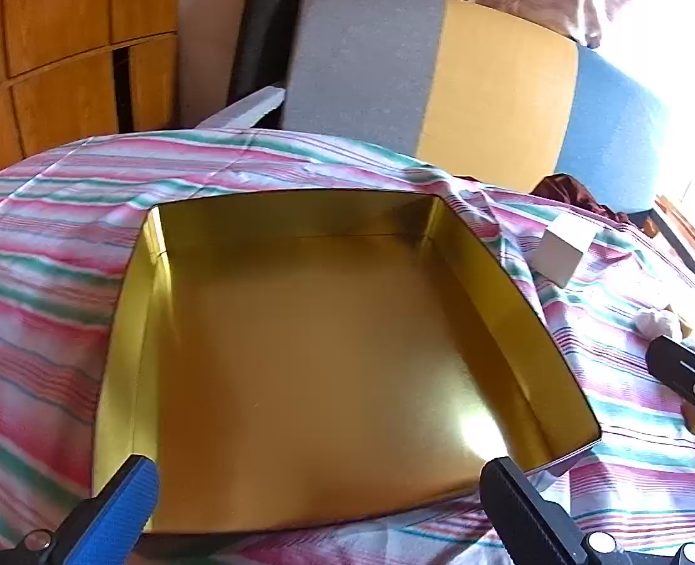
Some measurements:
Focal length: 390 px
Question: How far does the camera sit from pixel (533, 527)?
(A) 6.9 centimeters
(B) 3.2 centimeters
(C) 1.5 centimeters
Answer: (A)

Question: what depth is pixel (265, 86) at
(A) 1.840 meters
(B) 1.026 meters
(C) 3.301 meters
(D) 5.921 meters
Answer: (B)

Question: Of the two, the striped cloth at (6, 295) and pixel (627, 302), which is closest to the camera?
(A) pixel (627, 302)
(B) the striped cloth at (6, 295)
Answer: (B)

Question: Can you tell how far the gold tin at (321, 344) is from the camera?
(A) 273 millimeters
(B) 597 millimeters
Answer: (A)

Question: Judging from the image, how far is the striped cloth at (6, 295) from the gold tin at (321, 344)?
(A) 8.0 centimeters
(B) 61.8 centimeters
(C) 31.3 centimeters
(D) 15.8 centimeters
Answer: (C)

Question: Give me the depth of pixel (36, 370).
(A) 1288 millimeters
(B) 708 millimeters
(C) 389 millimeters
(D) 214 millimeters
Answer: (D)

